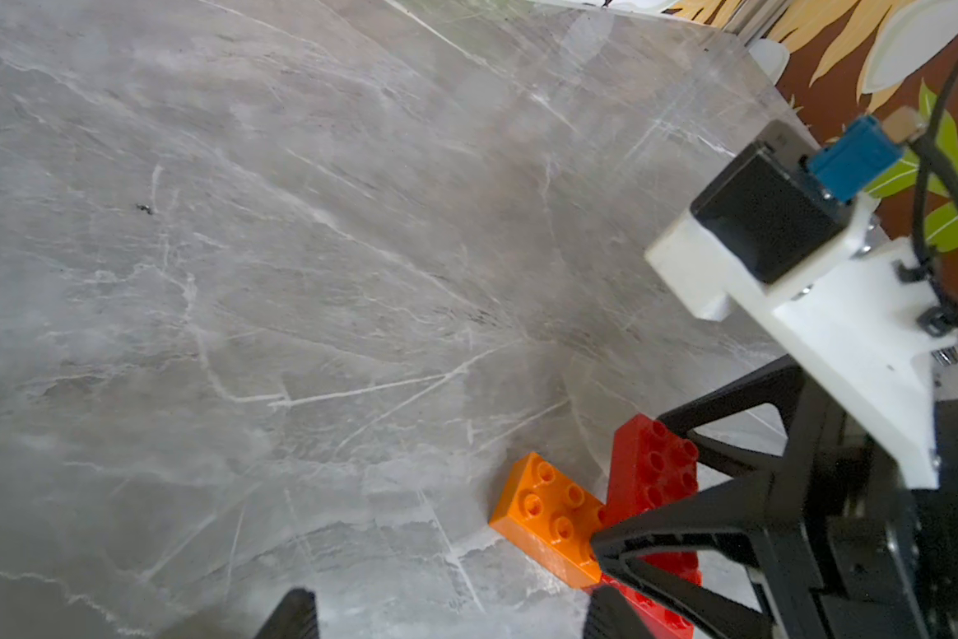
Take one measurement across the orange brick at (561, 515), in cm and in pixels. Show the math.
True span ≈ 3.6 cm
Endpoints: (531, 557), (582, 488)
Apparent span = √((582 − 531)² + (557 − 488)²) = 86 px
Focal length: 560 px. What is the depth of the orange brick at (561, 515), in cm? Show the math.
Distance = focal length × true span ÷ apparent span = 560 × 3.6 ÷ 86 = 23.4 cm
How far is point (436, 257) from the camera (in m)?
0.311
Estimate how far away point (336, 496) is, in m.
0.228
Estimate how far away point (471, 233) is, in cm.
33.0
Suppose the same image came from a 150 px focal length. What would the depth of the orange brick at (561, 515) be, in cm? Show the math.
Distance = focal length × true span ÷ apparent span = 150 × 3.6 ÷ 86 = 6.3 cm
